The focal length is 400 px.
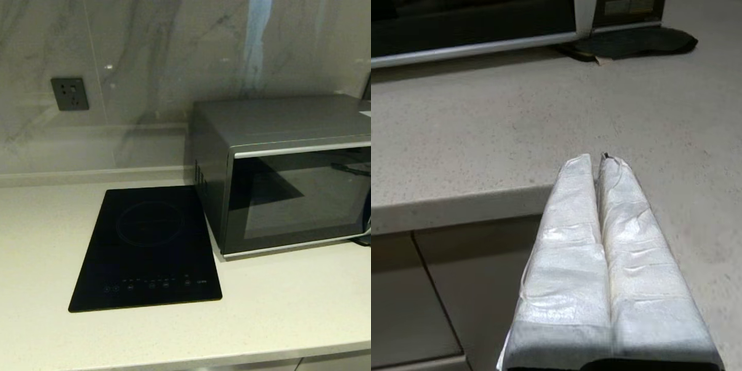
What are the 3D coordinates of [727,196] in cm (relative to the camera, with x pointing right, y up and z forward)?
(15.1, -1.0, 34.8)

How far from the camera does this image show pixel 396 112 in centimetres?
45.0

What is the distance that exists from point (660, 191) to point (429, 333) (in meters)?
0.353

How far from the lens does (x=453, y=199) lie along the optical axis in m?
0.351

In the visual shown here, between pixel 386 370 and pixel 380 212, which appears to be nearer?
pixel 380 212

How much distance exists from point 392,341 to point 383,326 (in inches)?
1.69

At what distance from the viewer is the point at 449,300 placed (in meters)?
0.458

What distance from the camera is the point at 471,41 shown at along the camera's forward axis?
1.537ft

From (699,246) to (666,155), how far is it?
0.104m

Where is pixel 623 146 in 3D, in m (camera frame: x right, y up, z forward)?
(0.066, 0.039, 0.395)

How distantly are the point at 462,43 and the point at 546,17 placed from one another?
0.105 metres

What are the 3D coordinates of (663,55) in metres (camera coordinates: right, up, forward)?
(0.142, 0.172, 0.521)

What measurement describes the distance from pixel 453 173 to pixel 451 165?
13 mm

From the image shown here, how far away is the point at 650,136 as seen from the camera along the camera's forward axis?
0.404m

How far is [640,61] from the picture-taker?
1.679 ft

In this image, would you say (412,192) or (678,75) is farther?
(678,75)

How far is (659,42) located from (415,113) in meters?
0.323

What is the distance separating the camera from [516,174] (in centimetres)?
36.9

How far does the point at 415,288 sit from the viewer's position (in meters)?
0.431

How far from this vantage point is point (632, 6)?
1.623 ft
